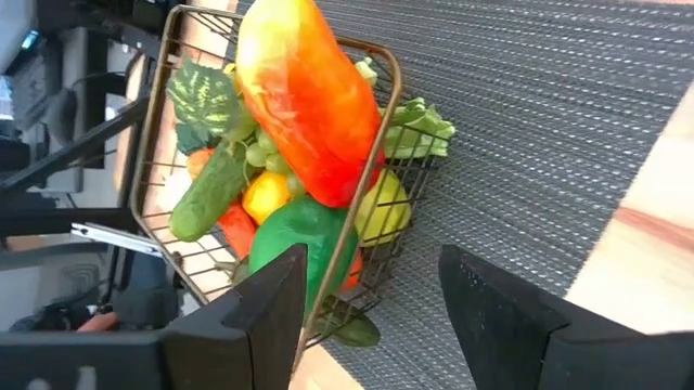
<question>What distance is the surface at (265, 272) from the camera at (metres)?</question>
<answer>The depth is 0.084 m.</answer>
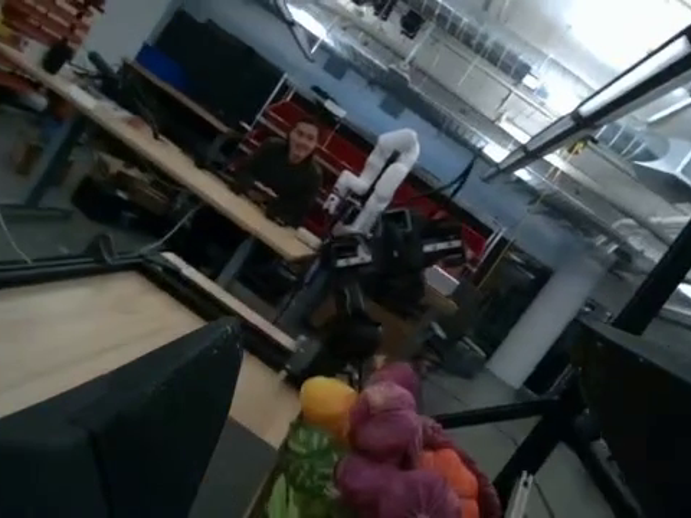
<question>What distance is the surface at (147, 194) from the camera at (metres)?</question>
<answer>The depth is 3.579 m.</answer>
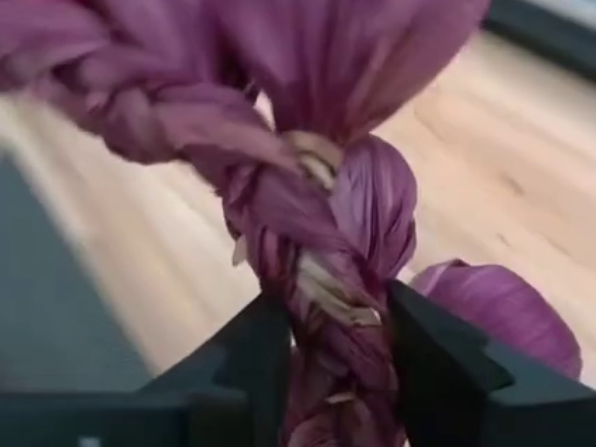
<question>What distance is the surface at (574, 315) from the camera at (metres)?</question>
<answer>The depth is 0.199 m.</answer>
